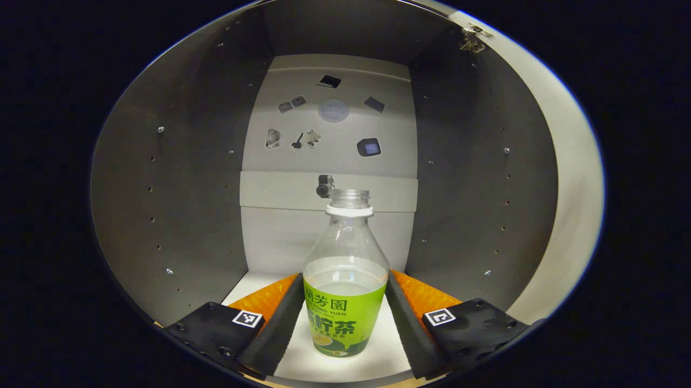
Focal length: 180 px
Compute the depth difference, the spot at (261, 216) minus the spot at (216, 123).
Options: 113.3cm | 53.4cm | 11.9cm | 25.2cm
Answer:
11.9cm
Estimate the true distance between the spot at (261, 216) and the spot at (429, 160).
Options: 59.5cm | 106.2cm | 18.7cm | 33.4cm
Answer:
33.4cm
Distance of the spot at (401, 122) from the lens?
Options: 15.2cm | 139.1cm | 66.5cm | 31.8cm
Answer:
31.8cm
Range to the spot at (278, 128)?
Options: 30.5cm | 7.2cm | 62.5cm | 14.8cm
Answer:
30.5cm
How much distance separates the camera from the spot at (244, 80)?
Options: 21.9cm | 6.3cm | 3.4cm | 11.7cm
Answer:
21.9cm
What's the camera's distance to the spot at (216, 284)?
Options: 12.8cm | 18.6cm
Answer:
18.6cm
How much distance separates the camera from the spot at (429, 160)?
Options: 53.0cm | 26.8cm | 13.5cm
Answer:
26.8cm
